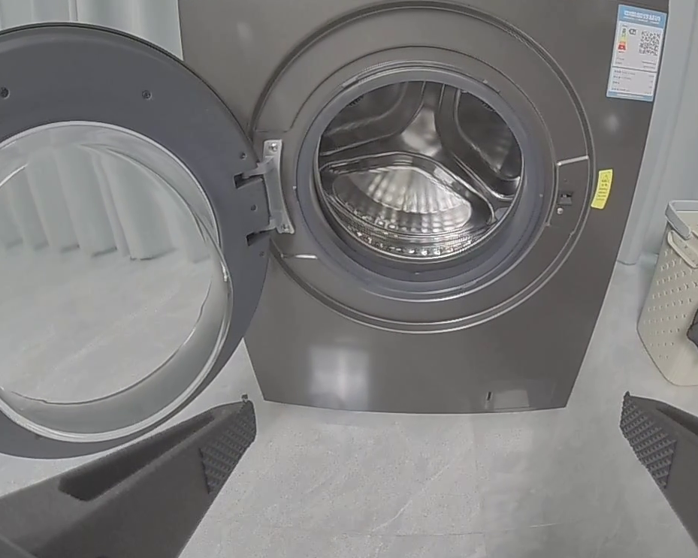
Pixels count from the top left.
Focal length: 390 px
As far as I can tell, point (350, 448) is 712 millimeters from the camera.
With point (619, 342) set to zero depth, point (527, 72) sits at -445 millimeters.
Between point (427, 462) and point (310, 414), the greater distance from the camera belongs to point (310, 414).
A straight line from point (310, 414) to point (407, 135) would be 578 millimeters long.
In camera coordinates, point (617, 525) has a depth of 499 millimeters.
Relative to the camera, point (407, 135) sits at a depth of 714 millimeters.
